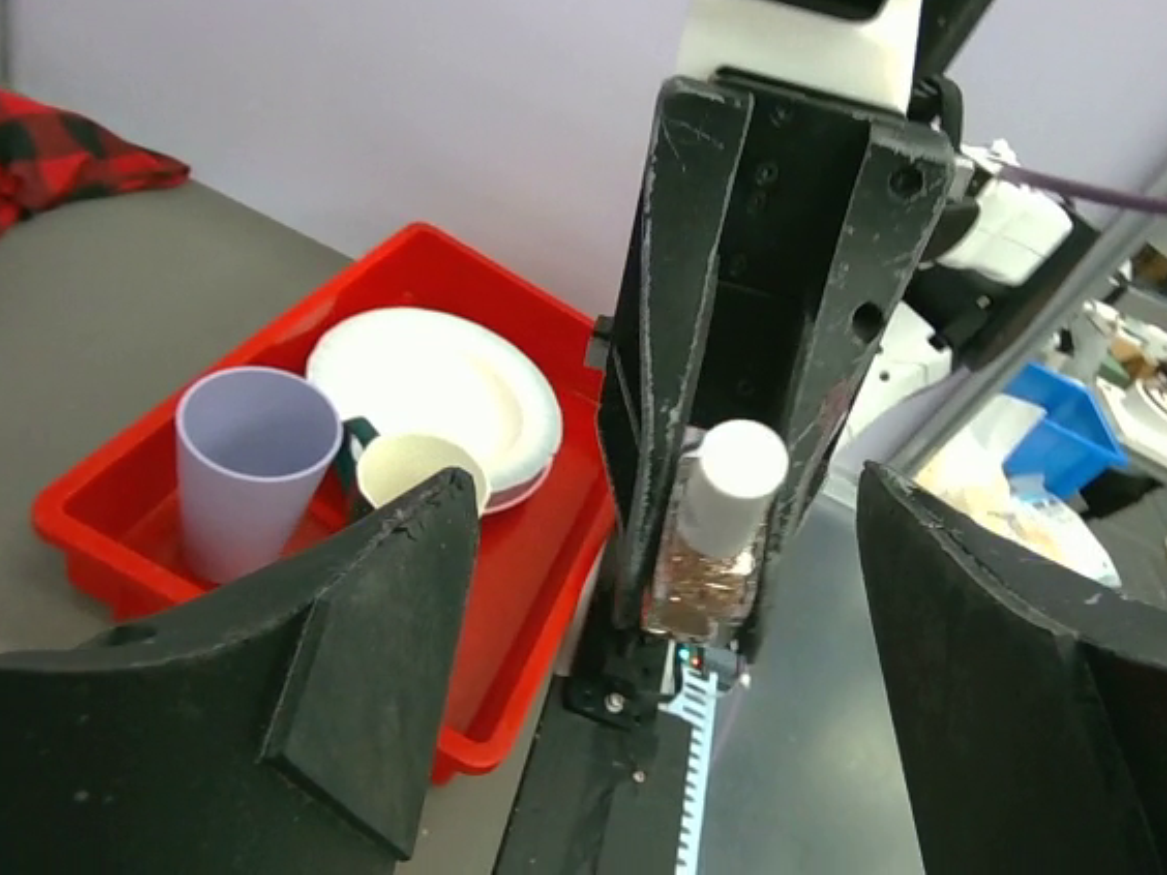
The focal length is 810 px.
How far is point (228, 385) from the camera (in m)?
0.48
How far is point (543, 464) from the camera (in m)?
0.66
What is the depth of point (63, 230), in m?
0.67
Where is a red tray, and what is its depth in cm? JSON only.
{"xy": [112, 511], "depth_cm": 48.1}
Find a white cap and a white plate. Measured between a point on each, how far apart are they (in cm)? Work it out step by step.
White cap: at (741, 462), depth ≈ 14.4 cm
White plate: at (410, 369), depth ≈ 69.3 cm
Offset across the image ≈ 22.8 cm
Depth offset = 69.3 - 14.4 = 54.9 cm
Straight-line distance = √(offset across the image² + depth offset²) = √(22.8² + 54.9²) = 59.4 cm
